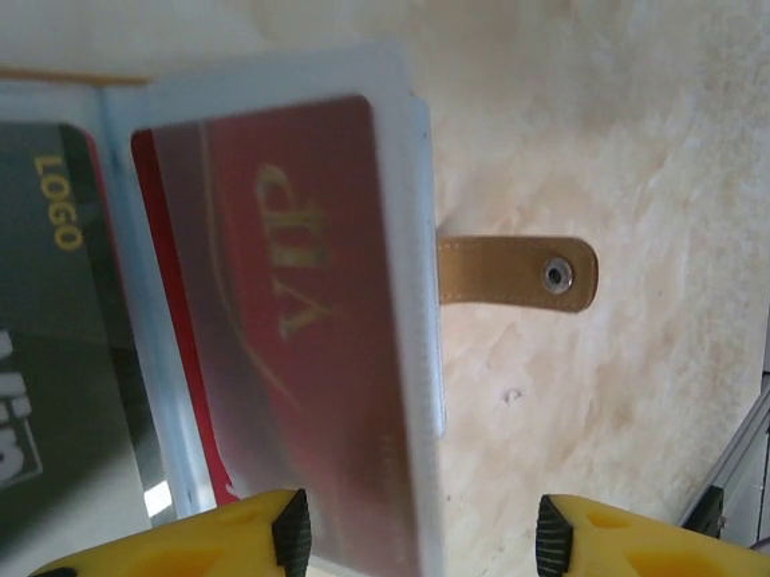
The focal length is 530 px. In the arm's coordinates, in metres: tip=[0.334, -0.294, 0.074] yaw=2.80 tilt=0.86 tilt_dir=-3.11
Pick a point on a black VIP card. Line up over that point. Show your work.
Black VIP card: pixel (72, 398)
Going straight down, the gripper lands at: (256, 434)
Offset right in the image ≈ -0.040 m
Offset up in the image ≈ 0.021 m
Image right, in the arm's axes = (cos(yaw), sin(yaw)) = (cos(2.80), sin(2.80)) = (-0.942, 0.335)
Image up, in the arm's axes = (-sin(yaw), cos(yaw)) = (-0.335, -0.942)
Move = offset right × image right + offset up × image up = -0.040 × (-0.942, 0.335) + 0.021 × (-0.335, -0.942) = (0.031, -0.033) m
Target = tip + move = (0.334, -0.294) + (0.031, -0.033) = (0.365, -0.327) m
Distance to move = √(0.031² + (-0.033)²) = 0.045 m
Lined up before moving (within 0.02 m)? 0.045 ≥ 0.02, so no
